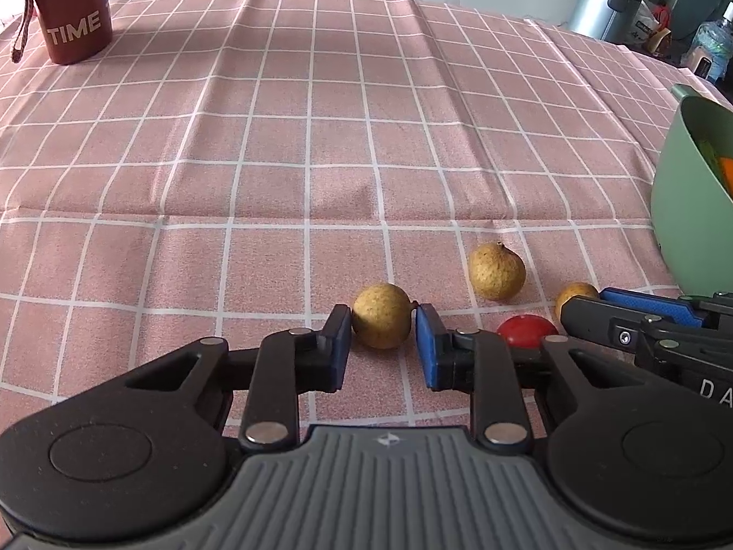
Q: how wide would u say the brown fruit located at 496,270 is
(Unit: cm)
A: 2.6
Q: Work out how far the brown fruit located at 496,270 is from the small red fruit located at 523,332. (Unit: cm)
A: 3.0
